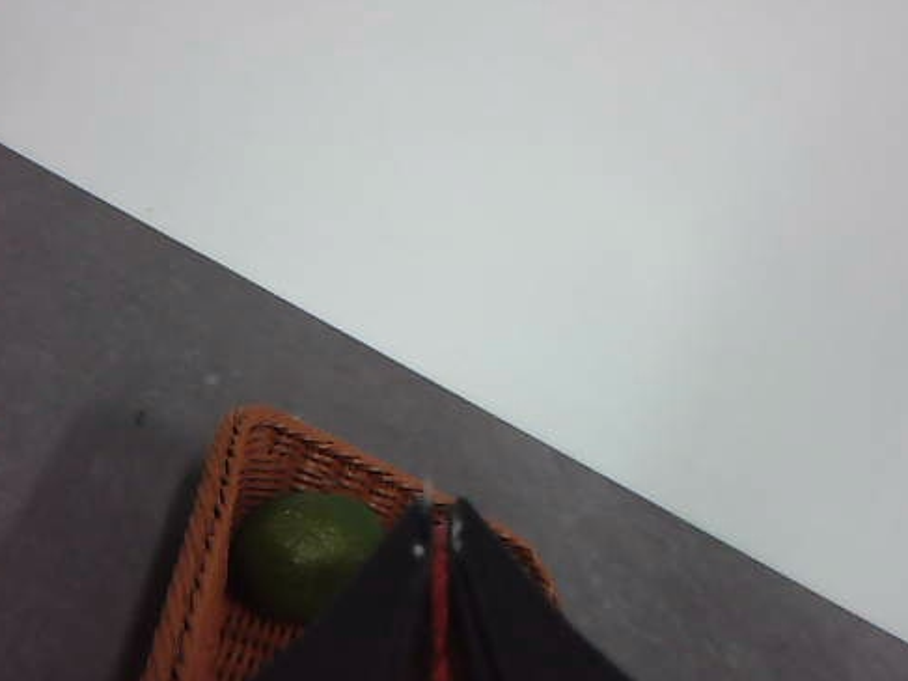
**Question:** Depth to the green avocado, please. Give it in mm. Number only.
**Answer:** 361

